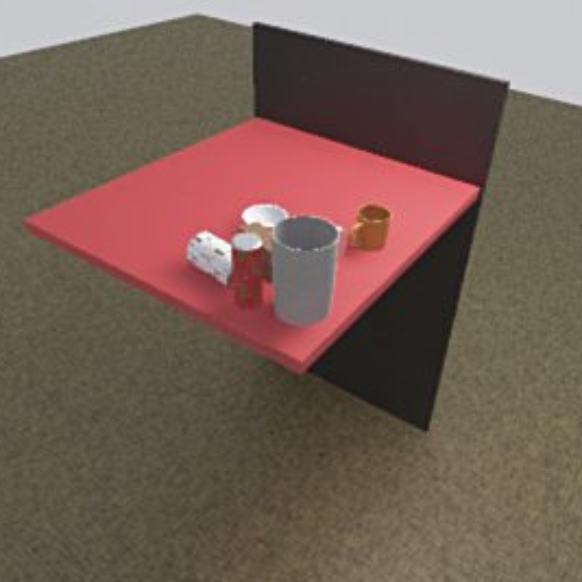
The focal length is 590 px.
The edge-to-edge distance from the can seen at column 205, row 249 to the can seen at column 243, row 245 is 13 mm.
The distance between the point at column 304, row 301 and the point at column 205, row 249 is 234 mm.
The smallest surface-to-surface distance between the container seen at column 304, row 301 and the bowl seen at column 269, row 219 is 177 mm.
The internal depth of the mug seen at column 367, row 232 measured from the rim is 71 mm.
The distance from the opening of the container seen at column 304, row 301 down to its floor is 154 mm.
